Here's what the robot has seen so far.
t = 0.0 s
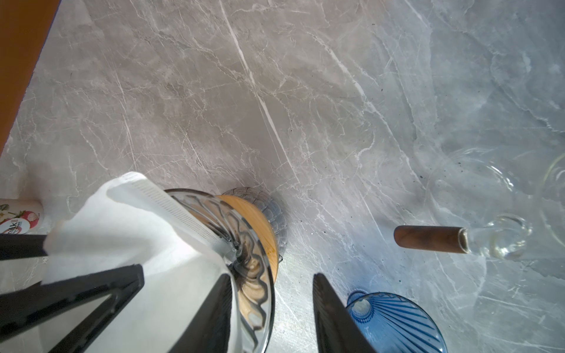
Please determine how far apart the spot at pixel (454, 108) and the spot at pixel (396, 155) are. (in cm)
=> 9.2
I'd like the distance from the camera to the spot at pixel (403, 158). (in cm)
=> 25.6
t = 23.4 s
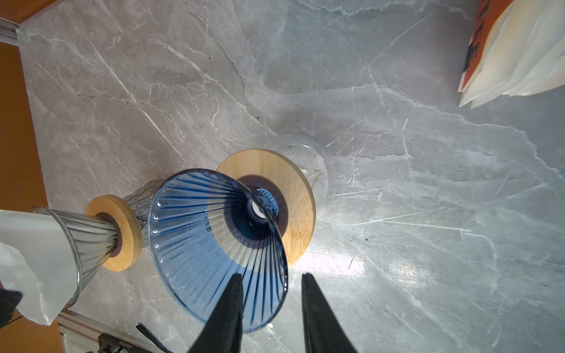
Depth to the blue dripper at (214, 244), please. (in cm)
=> 16.0
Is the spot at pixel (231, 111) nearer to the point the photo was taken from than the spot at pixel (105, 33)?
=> yep
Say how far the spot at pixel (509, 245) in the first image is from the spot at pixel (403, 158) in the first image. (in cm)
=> 13.3
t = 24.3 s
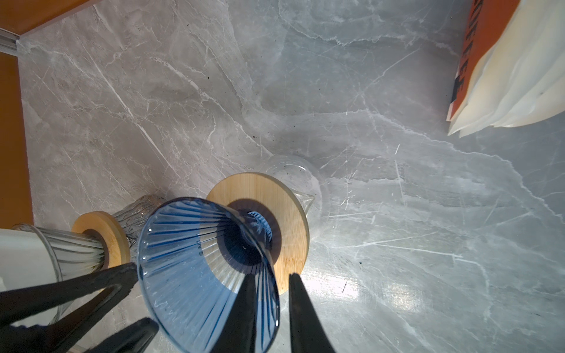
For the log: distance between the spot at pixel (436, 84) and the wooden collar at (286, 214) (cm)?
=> 21.5
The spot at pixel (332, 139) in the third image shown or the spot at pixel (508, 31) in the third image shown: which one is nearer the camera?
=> spot at pixel (508, 31) in the third image shown
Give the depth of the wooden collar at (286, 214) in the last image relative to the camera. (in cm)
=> 15.2
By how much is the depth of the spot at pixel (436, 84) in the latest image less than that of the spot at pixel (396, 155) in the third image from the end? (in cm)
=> 4.2
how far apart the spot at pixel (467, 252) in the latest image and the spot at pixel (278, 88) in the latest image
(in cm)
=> 28.7
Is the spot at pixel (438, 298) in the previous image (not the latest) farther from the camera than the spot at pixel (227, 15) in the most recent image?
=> nope
